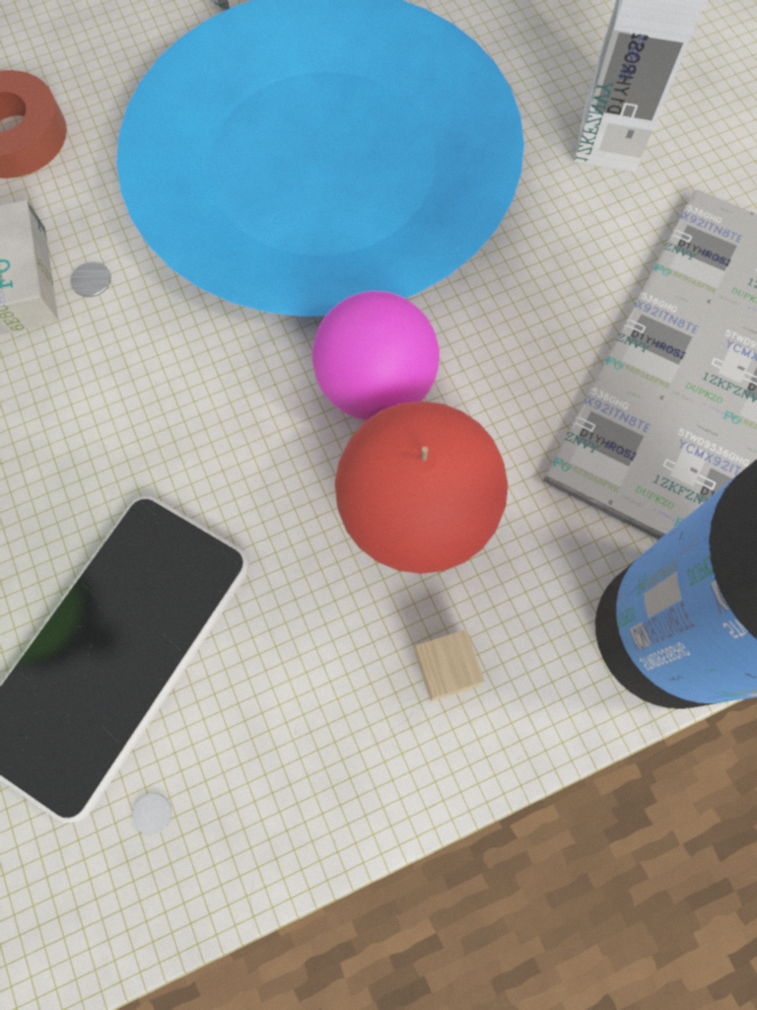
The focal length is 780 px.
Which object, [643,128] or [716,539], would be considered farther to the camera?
[643,128]

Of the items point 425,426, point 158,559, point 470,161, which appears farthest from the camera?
point 470,161

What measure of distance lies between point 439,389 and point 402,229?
0.106 meters

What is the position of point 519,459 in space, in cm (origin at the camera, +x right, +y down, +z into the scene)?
(7.7, -2.5, 42.5)

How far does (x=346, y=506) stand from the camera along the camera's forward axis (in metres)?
0.360

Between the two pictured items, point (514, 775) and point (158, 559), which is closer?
point (514, 775)

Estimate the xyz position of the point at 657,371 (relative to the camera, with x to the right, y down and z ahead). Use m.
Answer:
(0.154, -0.073, 0.428)

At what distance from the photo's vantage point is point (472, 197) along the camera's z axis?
463 mm

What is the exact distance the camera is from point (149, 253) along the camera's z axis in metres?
0.470

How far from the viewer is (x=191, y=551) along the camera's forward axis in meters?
0.402

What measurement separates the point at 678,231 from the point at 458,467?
0.231 metres

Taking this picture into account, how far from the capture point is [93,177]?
48.9 centimetres

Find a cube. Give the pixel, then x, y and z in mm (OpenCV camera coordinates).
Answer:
[448, 665], at (33, 75, 365)

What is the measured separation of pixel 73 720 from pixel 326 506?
16.4 centimetres

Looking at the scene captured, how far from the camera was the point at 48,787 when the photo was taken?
0.367 meters

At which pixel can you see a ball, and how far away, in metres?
(375, 353), 0.375 metres

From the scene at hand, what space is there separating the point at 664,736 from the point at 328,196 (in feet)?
1.178

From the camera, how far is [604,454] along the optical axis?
0.413m

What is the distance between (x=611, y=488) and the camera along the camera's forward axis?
0.407 metres
